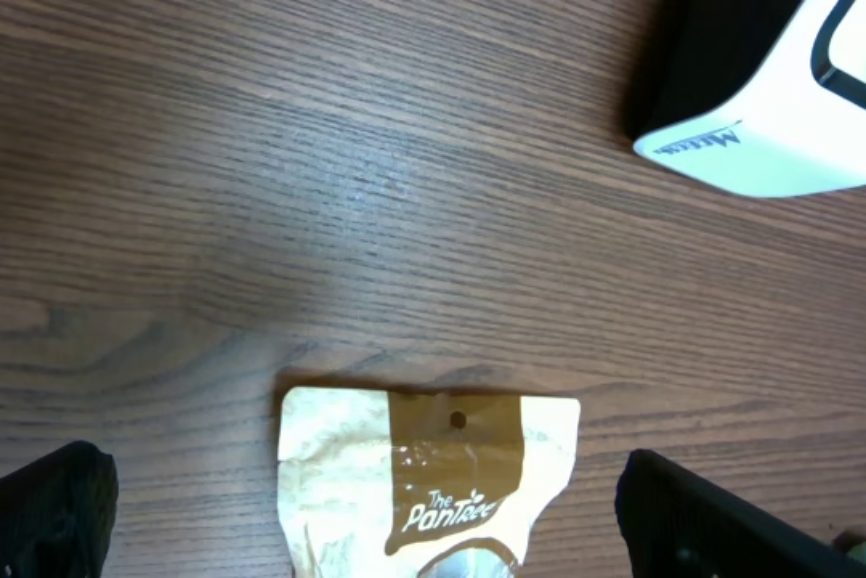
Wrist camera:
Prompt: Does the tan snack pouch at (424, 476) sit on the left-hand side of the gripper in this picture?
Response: no

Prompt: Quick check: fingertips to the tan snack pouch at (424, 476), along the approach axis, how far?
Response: around 82mm

